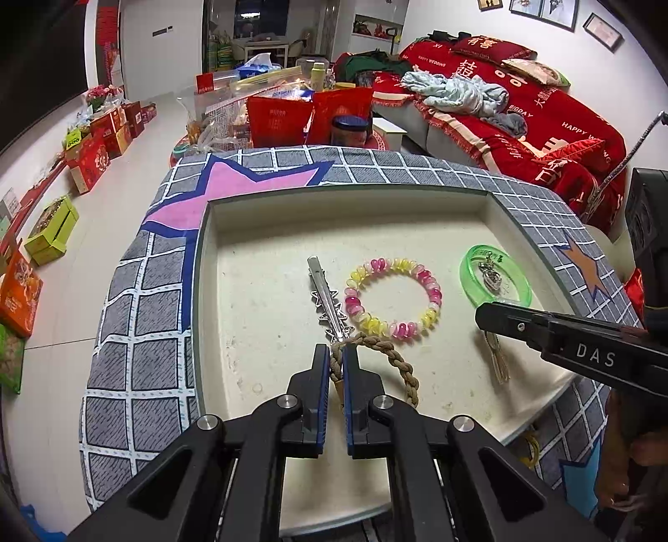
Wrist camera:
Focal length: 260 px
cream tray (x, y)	259,233
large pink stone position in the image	Large pink stone not found
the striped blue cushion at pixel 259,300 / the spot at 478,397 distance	Not found
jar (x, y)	350,129
